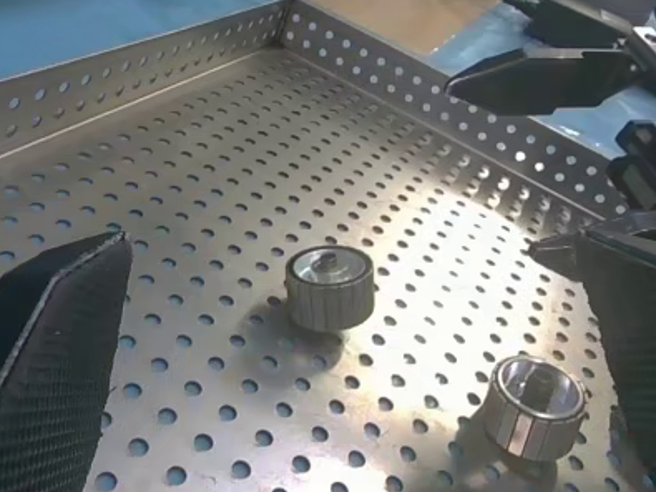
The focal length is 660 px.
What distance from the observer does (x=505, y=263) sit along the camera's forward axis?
0.37 metres

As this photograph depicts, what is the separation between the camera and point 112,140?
0.33 metres

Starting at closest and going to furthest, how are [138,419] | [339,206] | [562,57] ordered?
[138,419] < [562,57] < [339,206]

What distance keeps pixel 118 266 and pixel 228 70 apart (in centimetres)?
36.9

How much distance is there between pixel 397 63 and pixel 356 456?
33.2cm

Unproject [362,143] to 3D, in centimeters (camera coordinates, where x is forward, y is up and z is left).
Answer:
(42.3, 6.6, -2.2)

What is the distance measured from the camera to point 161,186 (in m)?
0.32

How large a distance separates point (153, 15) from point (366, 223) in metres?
0.25

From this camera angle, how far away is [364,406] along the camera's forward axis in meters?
0.25

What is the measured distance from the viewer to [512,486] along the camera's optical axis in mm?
249

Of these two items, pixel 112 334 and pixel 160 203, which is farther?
pixel 160 203

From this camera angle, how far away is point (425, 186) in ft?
1.34

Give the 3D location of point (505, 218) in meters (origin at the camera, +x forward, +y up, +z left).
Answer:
(0.412, 0.017, -0.109)

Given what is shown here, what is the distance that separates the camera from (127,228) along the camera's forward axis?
282 millimetres

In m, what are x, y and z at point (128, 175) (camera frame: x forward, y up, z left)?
(0.313, 0.035, 0.098)

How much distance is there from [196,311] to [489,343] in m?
0.14

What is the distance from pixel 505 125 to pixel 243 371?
307 mm

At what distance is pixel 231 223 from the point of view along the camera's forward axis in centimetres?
31.1

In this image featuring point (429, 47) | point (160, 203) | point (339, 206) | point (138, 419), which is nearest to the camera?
point (138, 419)

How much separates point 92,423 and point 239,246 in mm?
216

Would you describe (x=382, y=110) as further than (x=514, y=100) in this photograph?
Yes

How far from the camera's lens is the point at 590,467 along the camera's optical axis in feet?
0.89

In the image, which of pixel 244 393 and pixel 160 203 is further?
pixel 160 203
